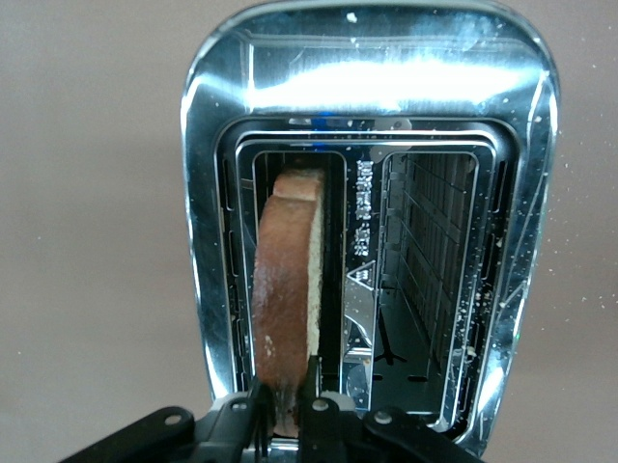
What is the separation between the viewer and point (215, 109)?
0.459 feet

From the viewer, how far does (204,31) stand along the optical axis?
29.4cm

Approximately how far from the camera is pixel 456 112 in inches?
5.37

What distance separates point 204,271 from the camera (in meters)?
0.164

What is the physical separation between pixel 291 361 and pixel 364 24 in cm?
11.9

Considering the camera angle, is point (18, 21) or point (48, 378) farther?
point (48, 378)

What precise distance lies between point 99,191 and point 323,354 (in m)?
0.276

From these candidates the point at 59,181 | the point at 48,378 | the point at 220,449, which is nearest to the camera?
the point at 220,449

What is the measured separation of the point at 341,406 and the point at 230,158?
3.96 inches

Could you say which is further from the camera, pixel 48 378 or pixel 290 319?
pixel 48 378

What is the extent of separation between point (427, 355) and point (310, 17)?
0.602 feet

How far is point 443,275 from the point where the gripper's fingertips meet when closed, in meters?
0.089

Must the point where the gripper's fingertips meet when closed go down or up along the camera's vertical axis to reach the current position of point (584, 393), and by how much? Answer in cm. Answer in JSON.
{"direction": "down", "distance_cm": 10.7}

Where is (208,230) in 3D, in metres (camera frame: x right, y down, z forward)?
(-0.044, -0.002, 0.157)

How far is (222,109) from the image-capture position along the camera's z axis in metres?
0.140

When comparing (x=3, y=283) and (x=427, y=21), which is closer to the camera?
(x=427, y=21)

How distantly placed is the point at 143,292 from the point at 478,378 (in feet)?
1.046

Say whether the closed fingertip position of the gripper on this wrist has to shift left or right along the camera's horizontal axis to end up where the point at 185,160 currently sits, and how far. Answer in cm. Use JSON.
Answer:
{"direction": "left", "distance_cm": 4.0}

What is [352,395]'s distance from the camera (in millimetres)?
186

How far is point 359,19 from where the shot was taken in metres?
0.129

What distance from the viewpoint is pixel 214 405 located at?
0.120 meters

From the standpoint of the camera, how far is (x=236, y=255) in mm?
161

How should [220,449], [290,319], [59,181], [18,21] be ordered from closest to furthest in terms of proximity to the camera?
[220,449], [290,319], [18,21], [59,181]

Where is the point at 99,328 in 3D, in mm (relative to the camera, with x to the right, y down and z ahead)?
(-224, 98, 392)

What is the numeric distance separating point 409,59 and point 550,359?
38.3 centimetres

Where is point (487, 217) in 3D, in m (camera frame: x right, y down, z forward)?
(0.072, -0.007, 0.152)

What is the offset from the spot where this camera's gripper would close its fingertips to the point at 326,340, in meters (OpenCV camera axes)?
(0.017, -0.013, 0.011)
